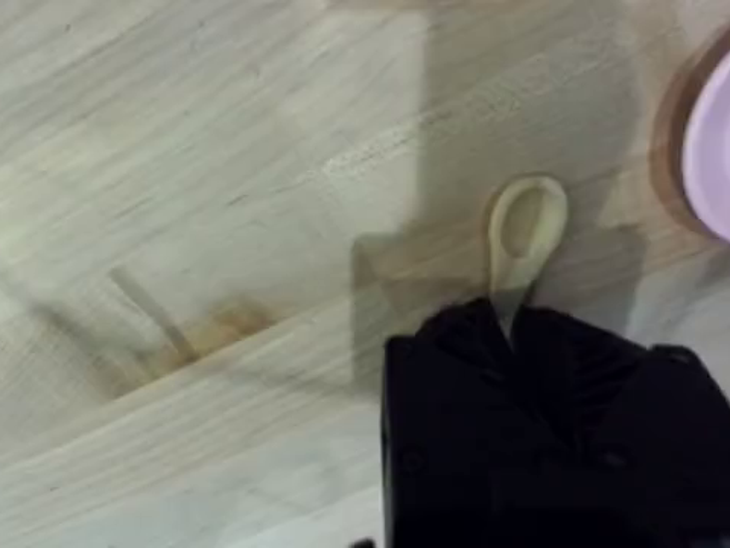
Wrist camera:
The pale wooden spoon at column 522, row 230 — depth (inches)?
Roughly 7.7 inches from the viewpoint.
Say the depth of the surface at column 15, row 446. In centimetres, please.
Looks like 22.7 centimetres.
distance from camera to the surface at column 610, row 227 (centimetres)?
Depth: 19.5 centimetres.
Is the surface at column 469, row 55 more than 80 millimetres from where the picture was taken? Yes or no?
yes
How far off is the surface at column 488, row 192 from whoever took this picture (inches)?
Somewhere near 7.4 inches.
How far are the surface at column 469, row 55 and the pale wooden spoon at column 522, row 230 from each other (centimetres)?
Around 6.3 centimetres.
